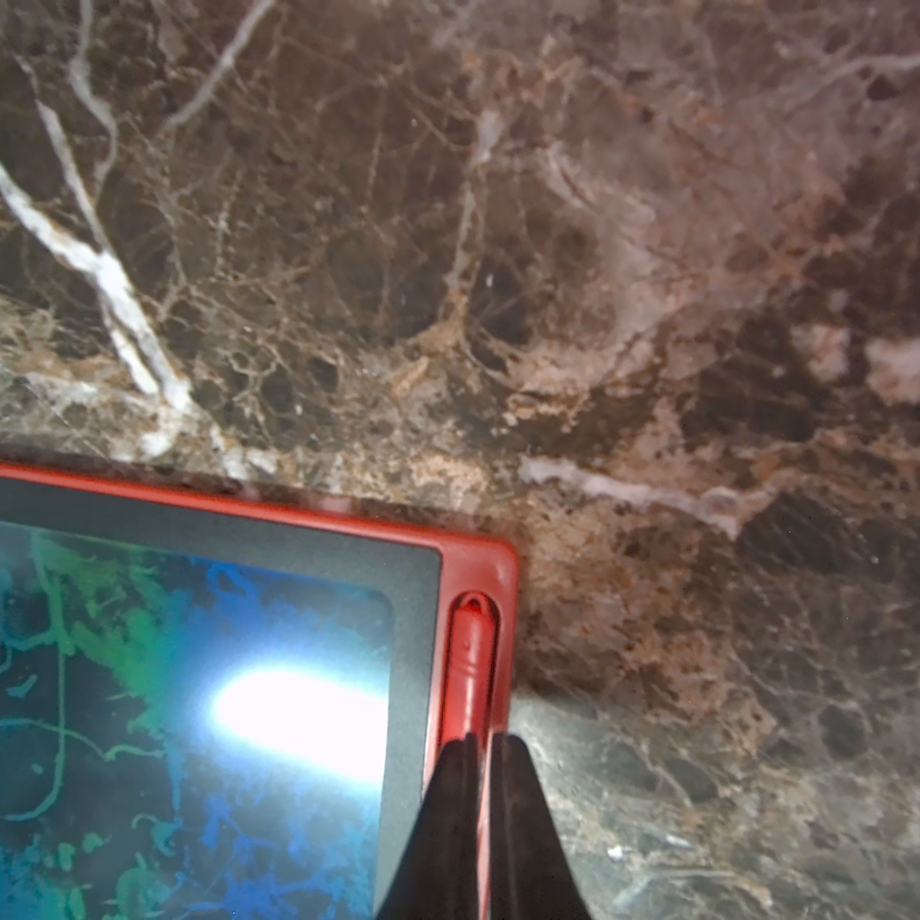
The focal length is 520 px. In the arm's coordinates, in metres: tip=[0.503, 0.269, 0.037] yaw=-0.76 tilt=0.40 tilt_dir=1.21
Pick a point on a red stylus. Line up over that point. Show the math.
Red stylus: pixel (468, 662)
Spot straight below the gripper: (490, 717)
Offset right in the picture ≈ -0.004 m
Offset up in the picture ≈ 0.014 m
Picture right, in the arm's axes = (cos(yaw), sin(yaw)) = (cos(-0.76), sin(-0.76)) = (0.725, -0.689)
Picture up, in the arm's axes = (-sin(yaw), cos(yaw)) = (0.689, 0.725)
Move = offset right · picture right + offset up · picture up = -0.004 · (0.725, -0.689) + 0.014 · (0.689, 0.725) = (0.007, 0.013) m
Target = tip + move = (0.503, 0.269) + (0.007, 0.013) = (0.510, 0.282) m
Length of the move = √(0.007² + 0.013²) = 0.015 m
Already lined up (within 0.02 m)? 0.015 < 0.02, so yes
